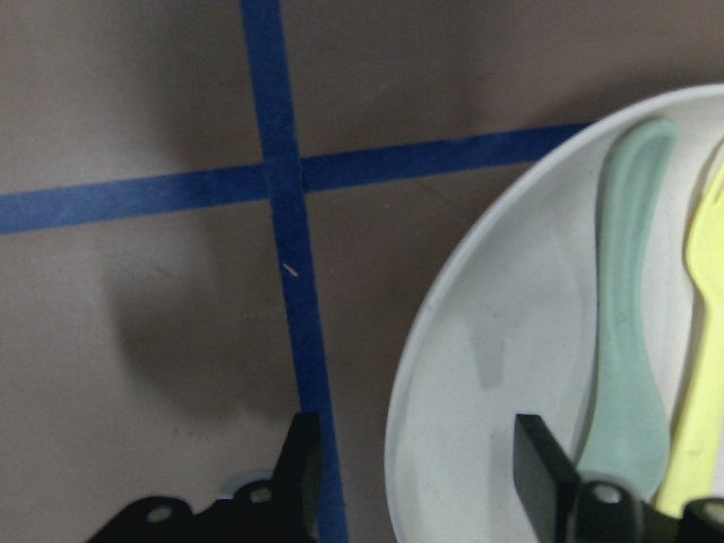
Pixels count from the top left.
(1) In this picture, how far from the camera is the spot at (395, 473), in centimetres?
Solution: 17.6 cm.
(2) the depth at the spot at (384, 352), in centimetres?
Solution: 18.2 cm.
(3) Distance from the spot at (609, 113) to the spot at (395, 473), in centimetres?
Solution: 14.0 cm.
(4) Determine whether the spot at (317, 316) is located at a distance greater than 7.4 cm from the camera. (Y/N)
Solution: Y.
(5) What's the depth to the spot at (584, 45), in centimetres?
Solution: 16.7 cm.
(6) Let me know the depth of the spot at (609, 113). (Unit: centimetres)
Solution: 17.7 cm.
